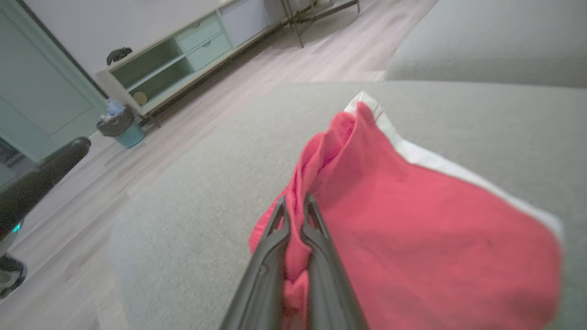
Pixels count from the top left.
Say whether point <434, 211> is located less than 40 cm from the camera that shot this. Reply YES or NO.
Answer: YES
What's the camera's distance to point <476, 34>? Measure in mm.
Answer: 395 mm
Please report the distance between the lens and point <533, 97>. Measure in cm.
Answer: 22.5 cm
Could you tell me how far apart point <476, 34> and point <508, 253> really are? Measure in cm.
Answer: 46.1 cm
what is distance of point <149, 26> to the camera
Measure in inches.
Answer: 68.7 in
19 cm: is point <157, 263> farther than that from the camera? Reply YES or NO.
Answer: YES
